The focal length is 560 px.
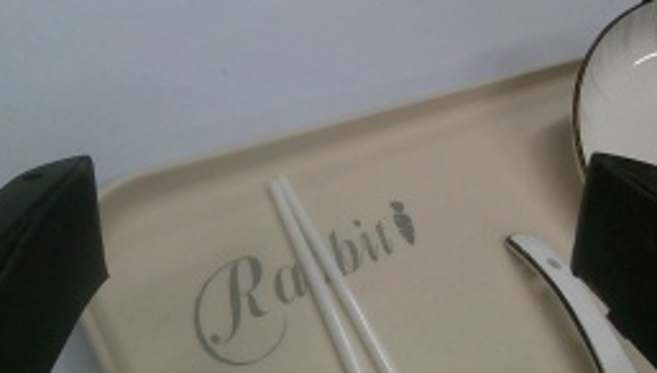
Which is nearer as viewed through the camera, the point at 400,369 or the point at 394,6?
the point at 400,369

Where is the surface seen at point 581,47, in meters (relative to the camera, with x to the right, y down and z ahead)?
(0.184, -0.102, 0.413)

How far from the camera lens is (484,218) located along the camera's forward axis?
24.3 centimetres

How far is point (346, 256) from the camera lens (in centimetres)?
20.0

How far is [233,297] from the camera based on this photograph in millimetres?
172

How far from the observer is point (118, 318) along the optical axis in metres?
0.153

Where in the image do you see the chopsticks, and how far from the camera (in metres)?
[328,310], 0.180 metres

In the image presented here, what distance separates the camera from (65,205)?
0.072 meters

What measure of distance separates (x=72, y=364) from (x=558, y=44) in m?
0.377

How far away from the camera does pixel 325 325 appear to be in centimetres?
17.9

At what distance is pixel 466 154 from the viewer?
26.7cm

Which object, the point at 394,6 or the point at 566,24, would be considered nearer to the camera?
the point at 394,6

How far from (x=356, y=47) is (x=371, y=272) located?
0.143 metres

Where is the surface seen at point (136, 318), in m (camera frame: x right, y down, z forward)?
(-0.054, 0.037, 0.155)

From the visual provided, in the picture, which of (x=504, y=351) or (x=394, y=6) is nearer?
(x=504, y=351)

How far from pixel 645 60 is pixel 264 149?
0.743 ft

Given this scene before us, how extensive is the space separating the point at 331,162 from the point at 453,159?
6.6cm

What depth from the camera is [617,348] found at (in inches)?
8.55
